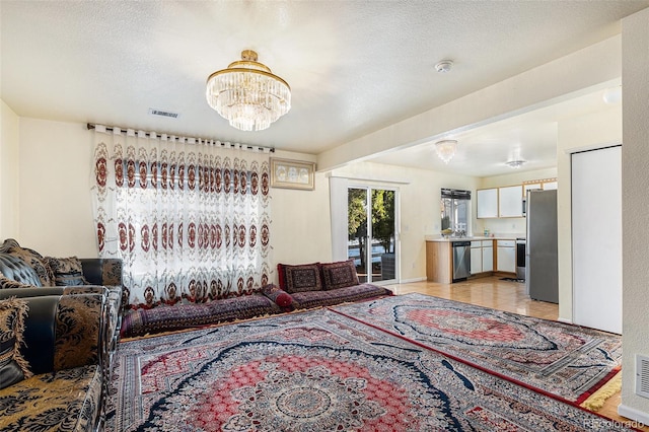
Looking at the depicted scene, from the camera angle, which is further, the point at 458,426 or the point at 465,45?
the point at 465,45

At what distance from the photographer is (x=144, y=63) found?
2.50 metres

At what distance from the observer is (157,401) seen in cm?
214

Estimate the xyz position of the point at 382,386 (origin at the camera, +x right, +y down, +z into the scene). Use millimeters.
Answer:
(414, 1214, 2305)

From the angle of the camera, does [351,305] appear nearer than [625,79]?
No

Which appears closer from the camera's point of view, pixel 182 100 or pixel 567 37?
pixel 567 37

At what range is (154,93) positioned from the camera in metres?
3.07

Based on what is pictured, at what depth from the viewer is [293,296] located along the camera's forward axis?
4.67m

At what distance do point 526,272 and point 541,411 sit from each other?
3.88 m

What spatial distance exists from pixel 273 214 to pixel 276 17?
3.51 metres

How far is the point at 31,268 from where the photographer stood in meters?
2.69

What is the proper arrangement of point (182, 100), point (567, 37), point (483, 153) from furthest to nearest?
point (483, 153), point (182, 100), point (567, 37)

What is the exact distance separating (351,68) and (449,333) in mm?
2803

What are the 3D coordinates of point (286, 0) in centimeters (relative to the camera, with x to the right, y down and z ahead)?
(-21, -121, 181)

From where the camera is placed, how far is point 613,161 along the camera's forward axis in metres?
3.55

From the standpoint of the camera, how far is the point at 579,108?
3.56 meters

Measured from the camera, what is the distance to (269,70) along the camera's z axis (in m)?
2.34

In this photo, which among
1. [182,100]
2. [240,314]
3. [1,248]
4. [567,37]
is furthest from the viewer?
[240,314]

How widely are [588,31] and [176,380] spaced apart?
3.75m

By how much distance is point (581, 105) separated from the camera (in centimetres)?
349

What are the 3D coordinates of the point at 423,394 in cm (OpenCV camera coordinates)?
(67, 121, 219)

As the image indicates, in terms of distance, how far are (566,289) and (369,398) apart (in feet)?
10.5

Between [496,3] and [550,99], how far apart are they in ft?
3.51
